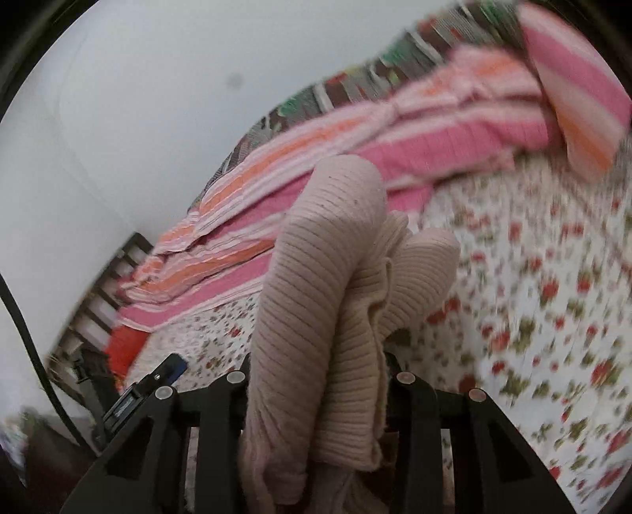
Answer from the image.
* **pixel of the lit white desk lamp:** not in view
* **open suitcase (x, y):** not in this picture
